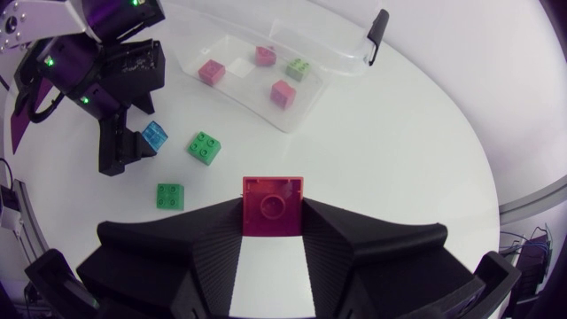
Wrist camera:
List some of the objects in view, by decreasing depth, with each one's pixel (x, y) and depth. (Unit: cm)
clear plastic container: [330, 35], 27.1 cm
green toy block: [204, 147], 24.6 cm
green toy block: [168, 196], 21.5 cm
green toy block: [298, 69], 16.6 cm

